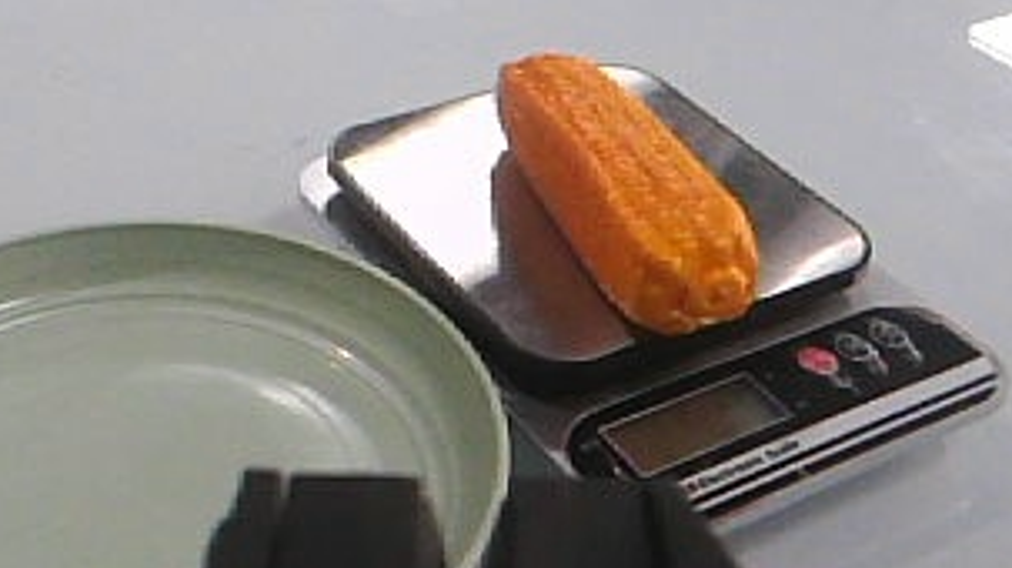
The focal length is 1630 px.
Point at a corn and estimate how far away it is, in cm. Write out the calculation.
Location: (652, 225)
Edges: (568, 241), (675, 140)
Apparent size = sqrt((675 - 568)^2 + (241 - 140)^2) = 147 px
Real size: about 4.5 cm
Depth = focal length * real size / apparent size = 1630 * 4.5 / 147 = 49.9 cm
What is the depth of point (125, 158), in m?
0.606
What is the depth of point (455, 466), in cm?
45.2
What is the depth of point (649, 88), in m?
0.595
